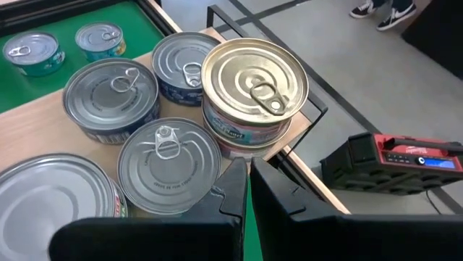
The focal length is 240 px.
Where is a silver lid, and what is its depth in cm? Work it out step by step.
Location: (169, 165)
Edges: (135, 203), (201, 126)
Span in pixels = sqrt((201 - 135)^2 + (203 - 126)^2) = 101 px
Actual span ≈ 8.3 cm
Depth = focal length * actual span / span in pixels = 240 * 8.3 / 101 = 19.7 cm
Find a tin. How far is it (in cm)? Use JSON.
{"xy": [32, 51], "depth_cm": 41.8}
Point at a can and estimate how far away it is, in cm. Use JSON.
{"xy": [181, 51], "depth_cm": 26.2}
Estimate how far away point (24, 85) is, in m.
0.419
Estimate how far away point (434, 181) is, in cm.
106.0
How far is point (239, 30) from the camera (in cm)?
28.6
